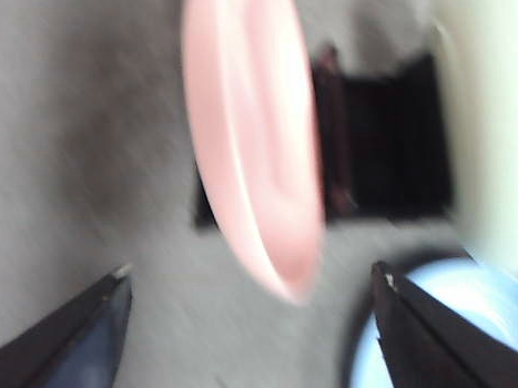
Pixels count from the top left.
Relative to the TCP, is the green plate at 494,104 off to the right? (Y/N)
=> Y.
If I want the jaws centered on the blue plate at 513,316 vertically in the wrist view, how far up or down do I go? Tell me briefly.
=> Target offset 18.2 cm down.
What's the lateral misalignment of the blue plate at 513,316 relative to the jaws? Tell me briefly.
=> 20.2 cm to the right, approximately.
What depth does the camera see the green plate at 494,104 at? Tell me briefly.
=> Around 24.6 cm.
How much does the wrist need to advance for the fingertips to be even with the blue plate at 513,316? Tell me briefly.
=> 22.1 cm more.
